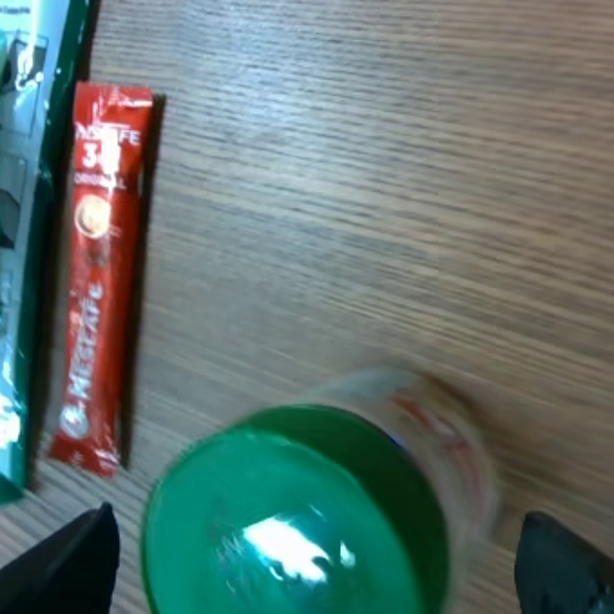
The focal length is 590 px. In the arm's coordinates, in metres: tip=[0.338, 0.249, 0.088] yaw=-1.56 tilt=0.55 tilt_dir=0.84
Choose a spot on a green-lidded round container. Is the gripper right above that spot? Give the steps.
Green-lidded round container: at (299, 540)
Where the gripper would land: (342, 515)
Error right in the image ≈ -0.009 m
Error up in the image ≈ -0.007 m
Image right, in the arm's axes = (cos(yaw), sin(yaw)) = (cos(-1.56), sin(-1.56)) = (0.011, -1.000)
Image up, in the arm's axes = (-sin(yaw), cos(yaw)) = (1.000, 0.011)
Move = error right * image right + error up * image up = -0.009 * (0.011, -1.000) + (-0.007) * (1.000, 0.011) = (-0.007, 0.009) m
Goal = tip + move = (0.338, 0.249) + (-0.007, 0.009) = (0.331, 0.258) m
Distance to move = sqrt((-0.007)^2 + 0.009^2) = 0.011 m
Lined up (within 0.02 m)? 0.011 < 0.02, so yes
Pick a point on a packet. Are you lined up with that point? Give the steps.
Packet: at (111, 107)
Where the gripper would land: (342, 515)
Error right in the image ≈ -0.128 m
Error up in the image ≈ 0.107 m
Image right, in the arm's axes = (cos(yaw), sin(yaw)) = (cos(-1.56), sin(-1.56)) = (0.011, -1.000)
Image up, in the arm's axes = (-sin(yaw), cos(yaw)) = (1.000, 0.011)
Move = error right * image right + error up * image up = -0.128 * (0.011, -1.000) + 0.107 * (1.000, 0.011) = (0.106, 0.129) m
Goal = tip + move = (0.338, 0.249) + (0.106, 0.129) = (0.444, 0.378) m
Distance to move = sqrt(0.106^2 + 0.129^2) = 0.167 m
Lined up (within 0.02 m)? 0.167 >= 0.02, so no
